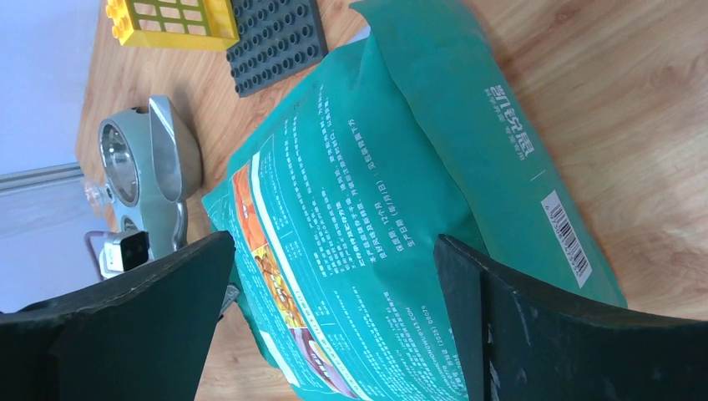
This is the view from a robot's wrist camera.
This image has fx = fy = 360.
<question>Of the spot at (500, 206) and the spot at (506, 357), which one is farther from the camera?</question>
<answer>spot at (500, 206)</answer>
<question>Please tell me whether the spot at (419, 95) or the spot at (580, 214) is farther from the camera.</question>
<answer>spot at (580, 214)</answer>
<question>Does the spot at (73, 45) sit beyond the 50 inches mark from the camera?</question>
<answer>nope</answer>
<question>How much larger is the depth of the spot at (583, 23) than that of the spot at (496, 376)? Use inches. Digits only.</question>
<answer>3.9</answer>
